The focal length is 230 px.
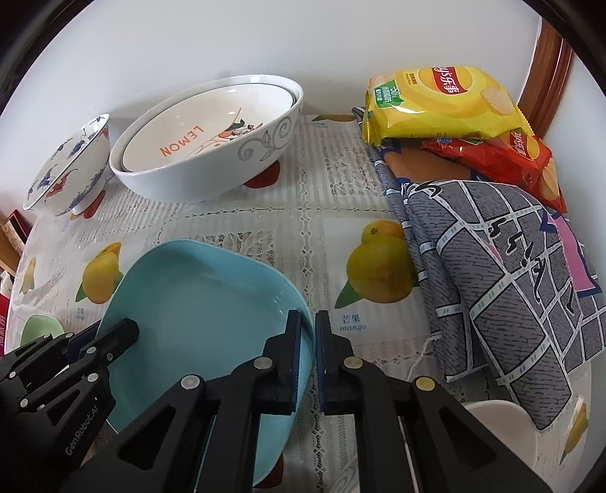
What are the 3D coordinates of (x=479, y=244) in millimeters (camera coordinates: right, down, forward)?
(97, -8, 106)

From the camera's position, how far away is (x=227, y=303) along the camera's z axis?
0.14 m

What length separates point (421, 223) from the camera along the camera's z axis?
0.455 ft

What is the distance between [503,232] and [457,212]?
2.09 inches

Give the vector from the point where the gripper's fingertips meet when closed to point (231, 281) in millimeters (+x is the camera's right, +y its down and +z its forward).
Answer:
(-52, -21, 22)

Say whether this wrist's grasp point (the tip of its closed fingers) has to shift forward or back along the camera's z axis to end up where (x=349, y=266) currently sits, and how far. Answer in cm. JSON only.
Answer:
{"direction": "forward", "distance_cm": 3.3}

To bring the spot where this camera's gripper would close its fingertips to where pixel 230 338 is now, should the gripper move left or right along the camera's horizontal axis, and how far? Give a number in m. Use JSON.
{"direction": "left", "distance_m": 0.050}

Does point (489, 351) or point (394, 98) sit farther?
point (394, 98)

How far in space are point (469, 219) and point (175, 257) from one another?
0.687 ft

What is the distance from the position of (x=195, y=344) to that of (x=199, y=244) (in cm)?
6.6

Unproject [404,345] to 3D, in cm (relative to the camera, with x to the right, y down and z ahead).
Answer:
(6.3, 5.6, 13.6)

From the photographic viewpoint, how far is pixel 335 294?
155 mm

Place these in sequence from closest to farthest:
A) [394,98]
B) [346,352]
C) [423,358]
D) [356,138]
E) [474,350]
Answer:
[346,352]
[474,350]
[423,358]
[394,98]
[356,138]

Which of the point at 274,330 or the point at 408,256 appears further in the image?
the point at 408,256

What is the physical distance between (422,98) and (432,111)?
0.02 metres

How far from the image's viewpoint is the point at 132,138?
175 mm

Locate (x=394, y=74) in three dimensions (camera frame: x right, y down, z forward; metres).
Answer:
(0.096, -0.205, 0.187)

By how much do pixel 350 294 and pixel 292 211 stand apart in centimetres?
8.2

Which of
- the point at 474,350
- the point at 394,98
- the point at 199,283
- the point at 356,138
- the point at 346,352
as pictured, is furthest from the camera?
the point at 356,138

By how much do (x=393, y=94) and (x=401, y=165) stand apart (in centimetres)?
7.7

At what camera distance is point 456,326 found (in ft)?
0.37

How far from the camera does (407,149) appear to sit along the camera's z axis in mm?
217

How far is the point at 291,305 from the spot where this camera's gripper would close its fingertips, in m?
0.02

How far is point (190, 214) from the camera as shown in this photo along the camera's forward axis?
18.7 centimetres

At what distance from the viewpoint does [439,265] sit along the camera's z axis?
0.425 feet

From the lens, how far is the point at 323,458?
0.333ft

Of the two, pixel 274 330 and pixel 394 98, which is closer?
pixel 274 330
